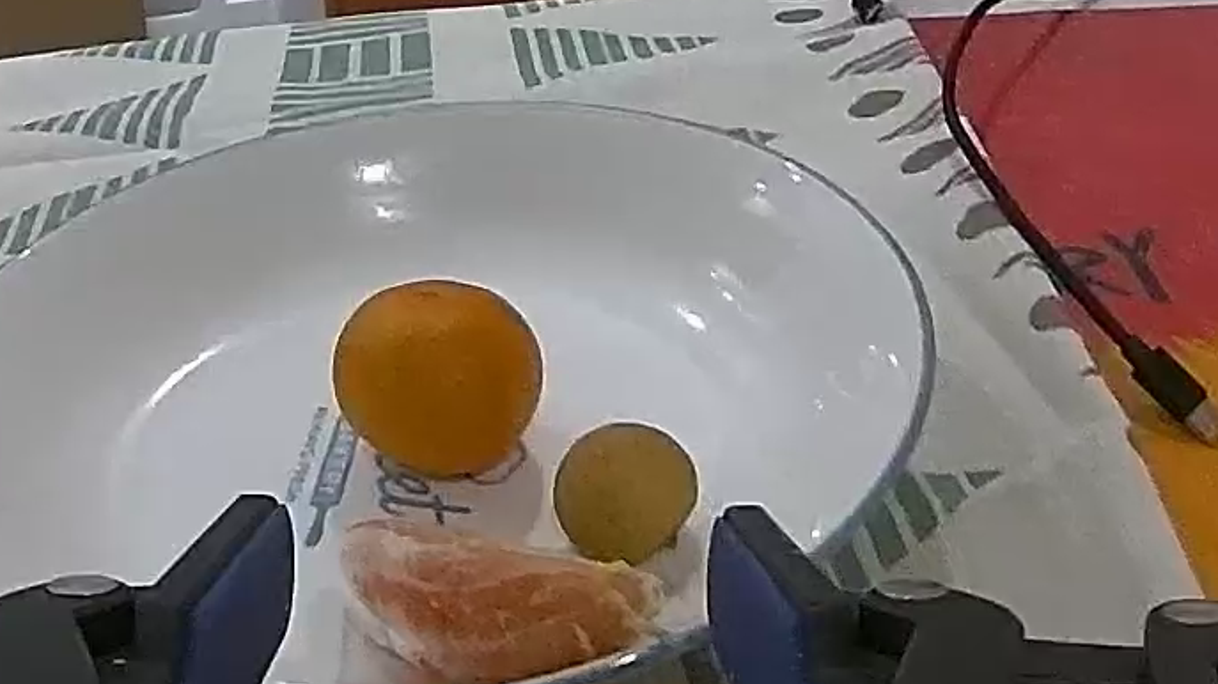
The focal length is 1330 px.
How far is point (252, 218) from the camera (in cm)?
33.5
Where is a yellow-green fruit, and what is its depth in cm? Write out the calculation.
Pixel: (628, 484)
Endpoints: (554, 493), (697, 493)
Span in the image = 697 - 554 = 143 px
Actual span ≈ 2.6 cm
Distance = focal length * actual span / span in the image = 1330 * 2.6 / 143 = 24.2 cm
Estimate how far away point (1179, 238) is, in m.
0.34
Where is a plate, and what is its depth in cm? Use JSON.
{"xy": [135, 373], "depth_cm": 30.1}
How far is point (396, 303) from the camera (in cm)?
26.6
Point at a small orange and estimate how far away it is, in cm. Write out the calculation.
Pixel: (440, 365)
Endpoints: (342, 329), (531, 418)
Span in the image = sqrt((531 - 342)^2 + (418 - 329)^2) = 209 px
Actual span ≈ 4.2 cm
Distance = focal length * actual span / span in the image = 1330 * 4.2 / 209 = 26.7 cm
